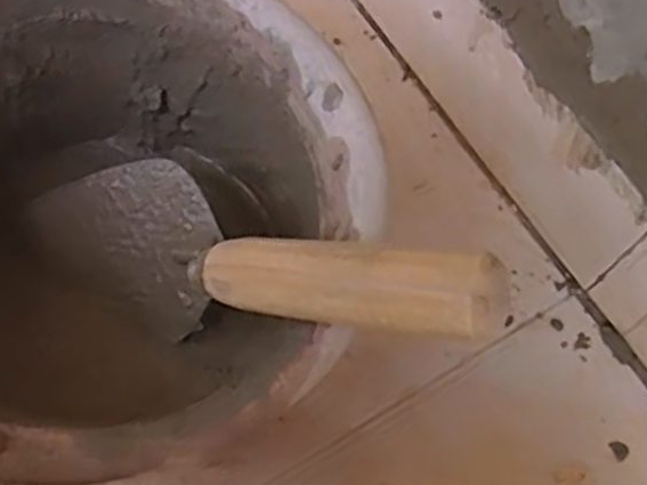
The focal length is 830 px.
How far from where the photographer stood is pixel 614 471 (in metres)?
0.469

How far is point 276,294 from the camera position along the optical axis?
1.066 feet

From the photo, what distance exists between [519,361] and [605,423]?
0.059 metres

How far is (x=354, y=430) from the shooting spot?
1.545ft

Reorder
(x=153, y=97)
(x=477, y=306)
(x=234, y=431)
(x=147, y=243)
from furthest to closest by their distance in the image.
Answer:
(x=153, y=97), (x=147, y=243), (x=234, y=431), (x=477, y=306)

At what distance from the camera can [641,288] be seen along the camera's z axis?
480mm

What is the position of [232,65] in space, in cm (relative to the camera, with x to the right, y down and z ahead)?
(-4.7, -9.1, 42.6)

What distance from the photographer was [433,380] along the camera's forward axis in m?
0.486

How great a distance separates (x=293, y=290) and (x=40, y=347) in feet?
0.506

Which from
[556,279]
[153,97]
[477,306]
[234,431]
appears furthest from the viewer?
[556,279]

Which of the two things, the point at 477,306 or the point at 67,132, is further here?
the point at 67,132

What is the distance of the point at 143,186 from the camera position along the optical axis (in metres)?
0.413

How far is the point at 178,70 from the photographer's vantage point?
1.450ft

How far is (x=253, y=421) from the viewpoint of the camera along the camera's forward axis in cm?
32.0

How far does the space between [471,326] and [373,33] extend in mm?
346

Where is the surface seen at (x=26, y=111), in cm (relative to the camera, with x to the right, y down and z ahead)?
(-16.0, -7.1, 44.5)

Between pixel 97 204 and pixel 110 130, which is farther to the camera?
pixel 110 130

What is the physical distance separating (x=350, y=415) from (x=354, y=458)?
2.3 cm

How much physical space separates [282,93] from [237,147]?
0.066 meters

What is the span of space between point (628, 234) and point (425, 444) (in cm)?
16.2

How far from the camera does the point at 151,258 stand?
0.416 metres

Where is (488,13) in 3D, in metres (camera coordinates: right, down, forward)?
(0.094, -0.130, 0.470)

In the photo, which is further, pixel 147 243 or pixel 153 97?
pixel 153 97
